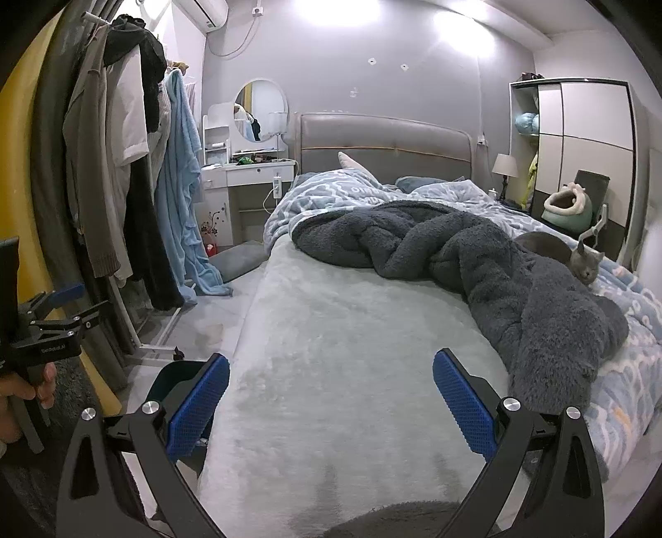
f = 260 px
**Question:** Let me know whether the blue-and-white patterned duvet near (331,186) is farther from the camera than 25 inches.
**Answer:** yes

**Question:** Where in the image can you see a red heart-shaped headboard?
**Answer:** can't see any red heart-shaped headboard

**Question:** point (299,450) further from lens than the crumpled dark grey fleece blanket near (476,265)
**Answer:** no

**Question:** Give me the depth of the grey padded headboard. Measure in inches.
**Answer:** 68.0 inches

**Question:** How far into the scene is the pale grey-green plush bedspread near (352,339), counting from the camera in inches?
**Answer:** 14.8 inches

